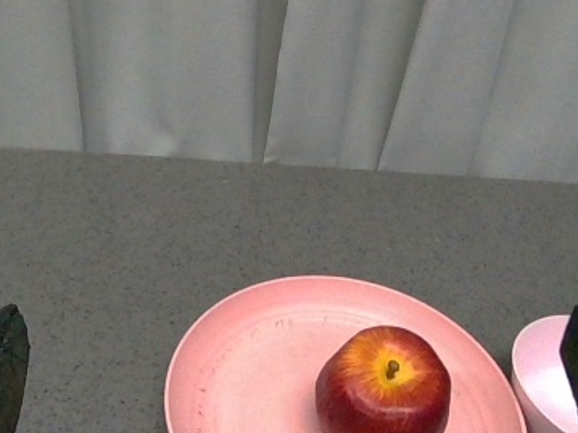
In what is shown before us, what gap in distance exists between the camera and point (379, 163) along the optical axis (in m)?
0.71

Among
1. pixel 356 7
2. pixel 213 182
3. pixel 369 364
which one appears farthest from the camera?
pixel 213 182

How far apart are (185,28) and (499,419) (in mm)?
435

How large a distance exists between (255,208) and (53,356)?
253 mm

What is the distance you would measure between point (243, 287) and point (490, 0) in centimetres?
34.7

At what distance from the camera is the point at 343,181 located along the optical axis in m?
0.70

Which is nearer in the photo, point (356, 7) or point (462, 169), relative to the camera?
point (356, 7)

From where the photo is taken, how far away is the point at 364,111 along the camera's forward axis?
0.68 meters

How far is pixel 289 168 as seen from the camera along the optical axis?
2.315 ft

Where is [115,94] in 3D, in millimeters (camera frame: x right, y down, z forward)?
(-183, -129, 662)

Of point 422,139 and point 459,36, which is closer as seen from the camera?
point 459,36

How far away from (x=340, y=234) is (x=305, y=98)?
14.7cm

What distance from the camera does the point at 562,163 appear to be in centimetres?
72.7

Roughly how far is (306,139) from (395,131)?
92mm

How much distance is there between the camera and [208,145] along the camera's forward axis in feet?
2.28

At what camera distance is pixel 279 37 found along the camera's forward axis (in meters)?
0.64

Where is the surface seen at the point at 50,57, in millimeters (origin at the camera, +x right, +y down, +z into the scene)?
(-240, -161, 627)

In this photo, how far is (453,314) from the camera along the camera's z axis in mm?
541

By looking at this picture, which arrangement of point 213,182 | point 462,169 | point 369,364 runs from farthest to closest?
point 462,169 → point 213,182 → point 369,364

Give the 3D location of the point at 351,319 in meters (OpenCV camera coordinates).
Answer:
(0.047, 0.079, 0.502)

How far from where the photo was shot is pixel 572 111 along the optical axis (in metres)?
0.69

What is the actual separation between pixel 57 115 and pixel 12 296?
24.3 cm

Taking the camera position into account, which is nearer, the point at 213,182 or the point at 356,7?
the point at 356,7
